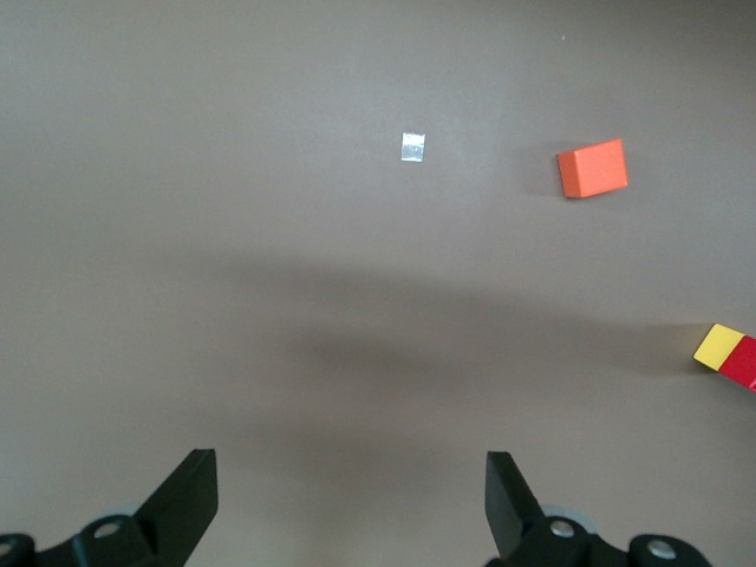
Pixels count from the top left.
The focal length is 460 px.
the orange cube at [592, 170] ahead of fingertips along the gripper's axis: 32 centimetres
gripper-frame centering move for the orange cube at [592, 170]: right 23 centimetres, then up 16 centimetres
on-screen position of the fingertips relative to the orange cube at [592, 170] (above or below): below
